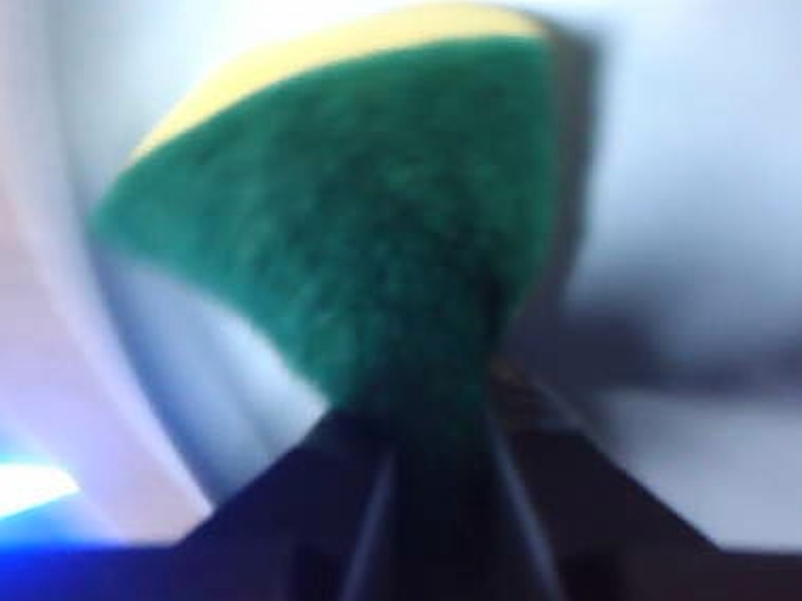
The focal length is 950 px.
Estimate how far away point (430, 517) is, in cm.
10.4
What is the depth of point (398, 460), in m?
0.100
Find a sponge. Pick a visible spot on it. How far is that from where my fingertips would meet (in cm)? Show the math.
Where the fingertips would meet: at (439, 363), depth ≈ 13.4 cm
Sponge: at (350, 183), depth ≈ 14.1 cm
Forward = object depth − fingertip depth = 14.1 − 13.4 = 0.7 cm
Right of the fingertips ≈ -1.3 cm
Down from the fingertips ≈ -2.5 cm
Distance = √(forward² + right² + down²) = √(0.7² + (-1.3)² + (-2.5)²) = 2.9 cm
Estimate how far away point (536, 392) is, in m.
0.123
